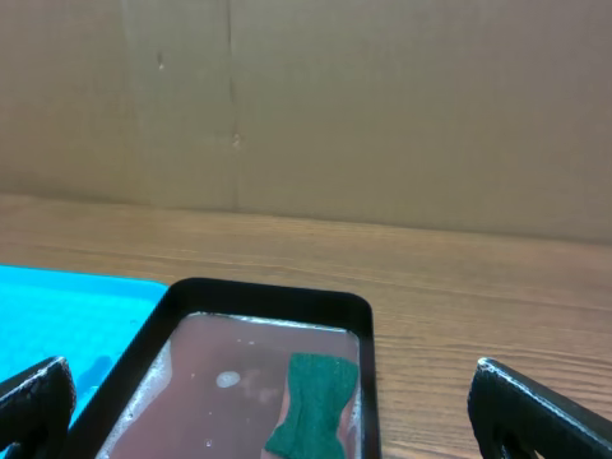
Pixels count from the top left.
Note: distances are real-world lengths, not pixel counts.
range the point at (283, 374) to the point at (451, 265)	0.284 m.
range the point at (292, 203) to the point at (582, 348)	0.389 m.
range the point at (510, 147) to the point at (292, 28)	0.319 m.
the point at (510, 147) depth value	0.558 m.
